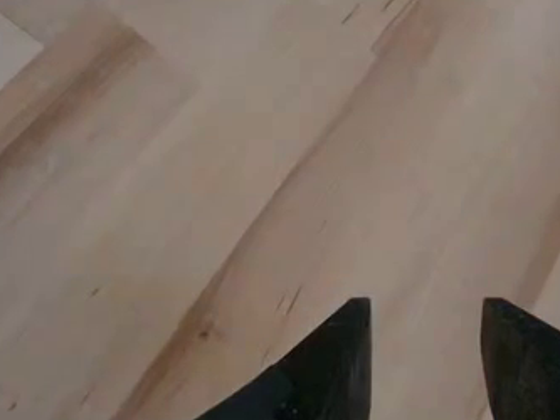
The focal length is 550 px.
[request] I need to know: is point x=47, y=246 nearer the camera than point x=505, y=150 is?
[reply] Yes.
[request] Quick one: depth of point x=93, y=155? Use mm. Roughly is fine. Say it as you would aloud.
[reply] Two hundred six millimetres.
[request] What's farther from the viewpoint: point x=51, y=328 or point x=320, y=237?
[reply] Point x=320, y=237.
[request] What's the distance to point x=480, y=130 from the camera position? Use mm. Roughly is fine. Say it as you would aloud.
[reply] Two hundred sixty-two millimetres.
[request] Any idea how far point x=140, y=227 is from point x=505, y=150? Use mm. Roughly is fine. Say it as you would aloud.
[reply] One hundred seventy-seven millimetres.
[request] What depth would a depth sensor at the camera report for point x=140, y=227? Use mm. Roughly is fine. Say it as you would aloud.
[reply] Two hundred eight millimetres.
